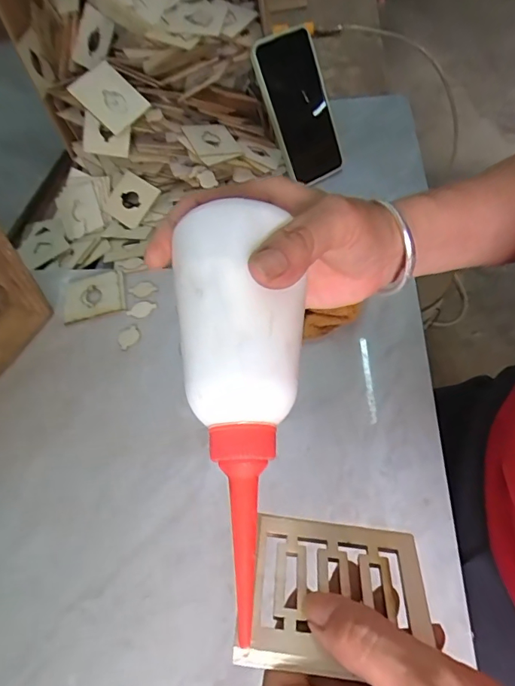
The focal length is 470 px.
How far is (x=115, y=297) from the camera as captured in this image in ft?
1.685

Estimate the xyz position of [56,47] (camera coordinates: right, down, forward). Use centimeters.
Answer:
(-27.0, -39.6, 62.4)

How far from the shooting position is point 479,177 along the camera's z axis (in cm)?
29.6

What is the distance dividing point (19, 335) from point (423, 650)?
467mm

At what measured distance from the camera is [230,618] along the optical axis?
12.16 inches

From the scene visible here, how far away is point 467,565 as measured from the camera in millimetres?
316

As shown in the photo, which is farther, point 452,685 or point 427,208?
point 427,208

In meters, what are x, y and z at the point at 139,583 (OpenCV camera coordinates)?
(-0.083, 0.170, 0.329)

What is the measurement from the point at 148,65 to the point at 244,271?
0.514 meters

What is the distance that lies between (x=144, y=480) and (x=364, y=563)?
215mm

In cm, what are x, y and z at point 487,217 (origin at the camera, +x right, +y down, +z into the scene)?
(14.4, -7.9, 29.2)

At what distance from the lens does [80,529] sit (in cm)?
35.8

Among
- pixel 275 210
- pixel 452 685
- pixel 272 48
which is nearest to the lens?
pixel 452 685

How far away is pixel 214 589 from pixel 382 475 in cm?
14.7

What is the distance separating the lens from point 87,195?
0.642m

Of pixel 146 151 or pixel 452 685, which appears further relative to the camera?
pixel 146 151

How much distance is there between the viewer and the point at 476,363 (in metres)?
1.268

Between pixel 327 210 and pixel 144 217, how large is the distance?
445 millimetres

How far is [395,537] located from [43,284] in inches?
18.93

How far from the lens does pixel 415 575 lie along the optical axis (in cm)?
21.3

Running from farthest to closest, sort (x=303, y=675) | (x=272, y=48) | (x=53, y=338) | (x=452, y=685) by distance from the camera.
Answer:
(x=272, y=48), (x=53, y=338), (x=303, y=675), (x=452, y=685)

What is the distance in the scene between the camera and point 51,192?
752mm

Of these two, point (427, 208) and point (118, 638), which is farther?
point (118, 638)
